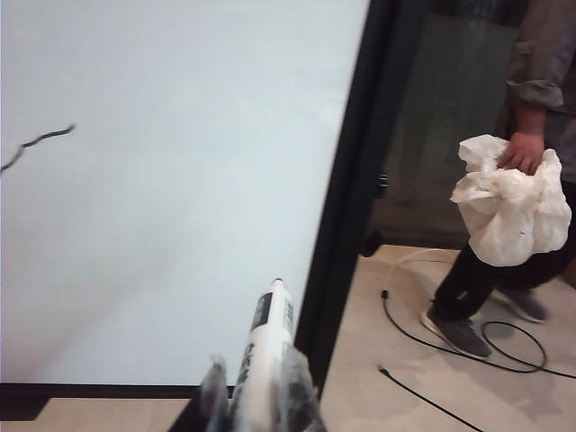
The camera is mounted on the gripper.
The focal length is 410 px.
Operator: Camera distance of the spot at (264, 265)?
Robot: About 34.6 cm from the camera.
Operator: Work out how far the spot at (295, 225) is from the spot at (169, 303).
Robot: The distance is about 12.8 cm.
Operator: Distance from the spot at (408, 315) to the spot at (264, 265)?
Robot: It comes to 148.0 cm.
